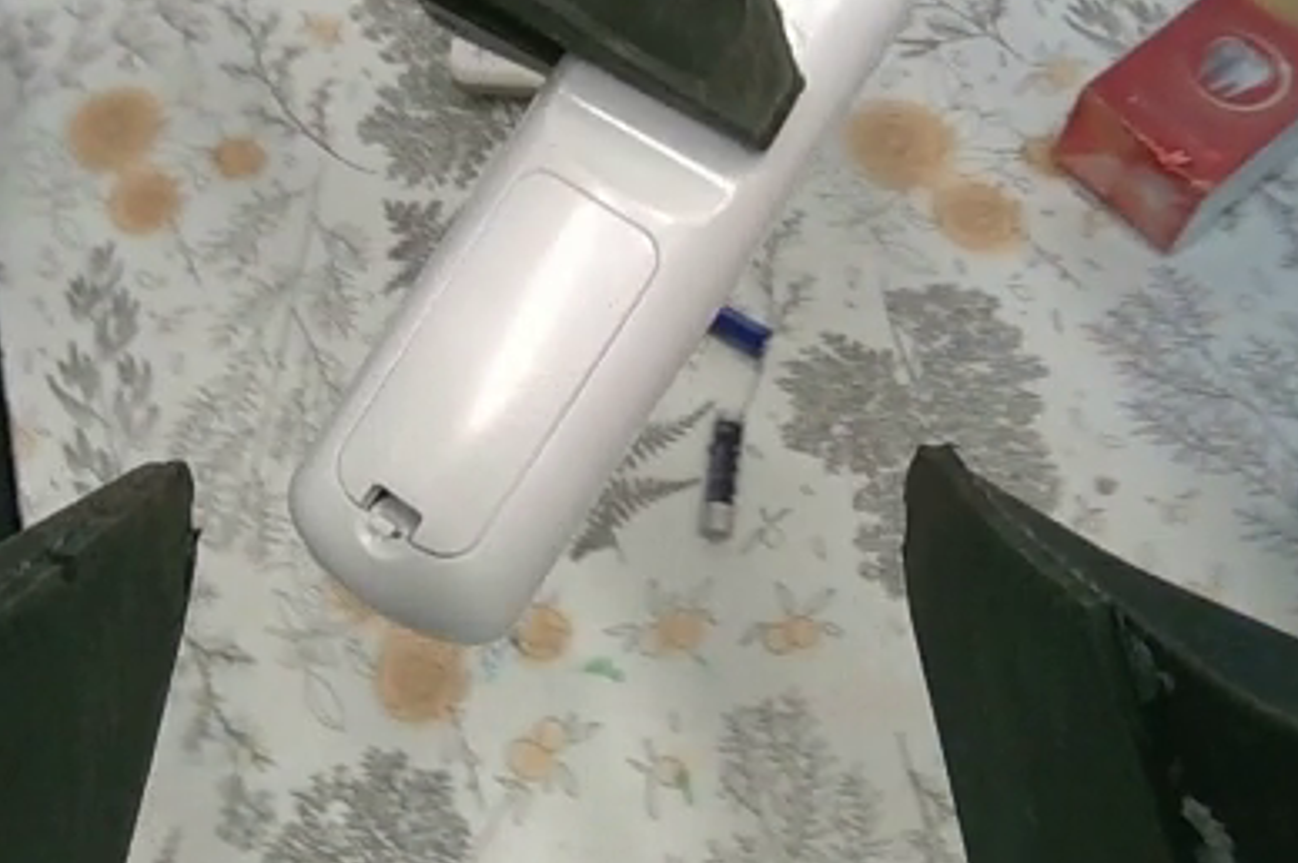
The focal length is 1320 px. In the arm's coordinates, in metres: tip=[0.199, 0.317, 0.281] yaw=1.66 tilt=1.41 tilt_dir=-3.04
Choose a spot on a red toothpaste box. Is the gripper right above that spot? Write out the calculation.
Red toothpaste box: at (1296, 25)
Where the gripper would land: (638, 856)
Error right in the image ~ 0.235 m
Error up in the image ~ 0.255 m
Image right, in the arm's axes = (cos(yaw), sin(yaw)) = (cos(1.66), sin(1.66)) = (-0.089, 0.996)
Image up, in the arm's axes = (-sin(yaw), cos(yaw)) = (-0.996, -0.089)
Move = error right * image right + error up * image up = 0.235 * (-0.089, 0.996) + 0.255 * (-0.996, -0.089) = (-0.275, 0.211) m
New position = tip + move = (0.199, 0.317) + (-0.275, 0.211) = (-0.076, 0.528) m
Distance to move = sqrt((-0.275)**2 + 0.211**2) = 0.347 m
Lined up (within 0.02 m)? 0.347 >= 0.02, so no
